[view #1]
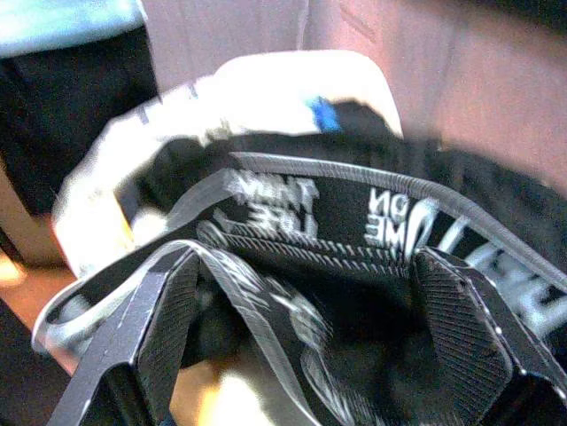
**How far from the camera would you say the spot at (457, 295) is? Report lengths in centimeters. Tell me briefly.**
Roughly 8.4 cm from the viewpoint.

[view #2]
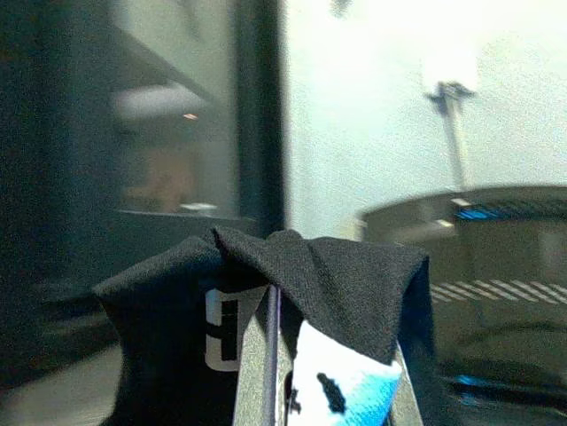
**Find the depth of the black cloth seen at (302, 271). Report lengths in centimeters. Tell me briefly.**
Maybe 7.2 cm.

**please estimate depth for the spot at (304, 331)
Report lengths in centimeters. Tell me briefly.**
I'd say 6.1 cm.

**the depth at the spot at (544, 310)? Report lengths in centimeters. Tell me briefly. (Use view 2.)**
It's about 48.7 cm away.

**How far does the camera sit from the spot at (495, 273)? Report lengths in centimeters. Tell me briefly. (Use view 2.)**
Approximately 50.1 cm.

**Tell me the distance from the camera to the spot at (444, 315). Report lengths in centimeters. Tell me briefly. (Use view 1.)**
Estimated at 8.9 cm.

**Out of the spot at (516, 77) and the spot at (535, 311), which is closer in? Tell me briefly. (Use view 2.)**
The spot at (535, 311), I think.

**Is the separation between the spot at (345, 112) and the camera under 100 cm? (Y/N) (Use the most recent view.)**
Y

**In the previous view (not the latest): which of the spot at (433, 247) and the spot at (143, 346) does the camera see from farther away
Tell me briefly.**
The spot at (433, 247).

